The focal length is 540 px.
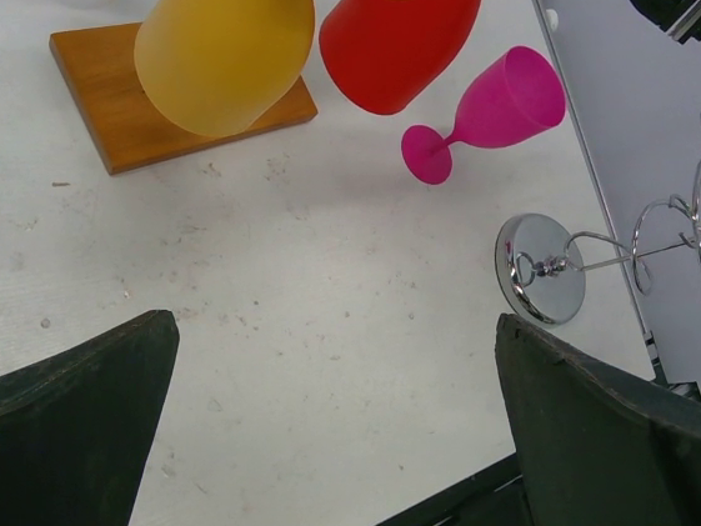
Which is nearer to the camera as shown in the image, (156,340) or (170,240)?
(156,340)

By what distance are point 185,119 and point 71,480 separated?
239mm

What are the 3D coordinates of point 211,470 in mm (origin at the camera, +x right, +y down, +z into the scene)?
(-111, 166, 433)

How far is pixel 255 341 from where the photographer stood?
1.568 ft

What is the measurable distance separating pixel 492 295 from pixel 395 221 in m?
0.155

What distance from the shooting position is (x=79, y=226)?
42.4 cm

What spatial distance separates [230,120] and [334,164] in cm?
27.4

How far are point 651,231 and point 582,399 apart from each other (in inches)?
33.56

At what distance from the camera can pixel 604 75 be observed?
848 mm

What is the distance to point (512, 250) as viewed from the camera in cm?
65.7

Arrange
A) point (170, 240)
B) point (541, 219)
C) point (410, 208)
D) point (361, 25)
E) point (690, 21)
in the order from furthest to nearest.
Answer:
point (541, 219), point (410, 208), point (170, 240), point (361, 25), point (690, 21)

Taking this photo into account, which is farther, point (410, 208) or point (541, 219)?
point (541, 219)

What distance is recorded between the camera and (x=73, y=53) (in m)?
0.436

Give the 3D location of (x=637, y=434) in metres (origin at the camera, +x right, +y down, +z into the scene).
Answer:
(0.040, 0.024, 0.074)

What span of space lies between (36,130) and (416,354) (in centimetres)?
40.0

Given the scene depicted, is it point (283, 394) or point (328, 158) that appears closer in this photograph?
point (283, 394)

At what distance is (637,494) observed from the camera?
0.074 m

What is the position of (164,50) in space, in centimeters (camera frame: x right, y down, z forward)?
(-9.3, -10.7, 27.0)

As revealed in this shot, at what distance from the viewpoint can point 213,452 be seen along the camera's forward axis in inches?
17.18

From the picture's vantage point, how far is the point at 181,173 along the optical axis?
479mm

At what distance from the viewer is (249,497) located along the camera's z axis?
0.442 meters

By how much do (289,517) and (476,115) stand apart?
0.404m

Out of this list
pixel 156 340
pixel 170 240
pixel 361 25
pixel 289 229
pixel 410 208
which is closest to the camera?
pixel 156 340
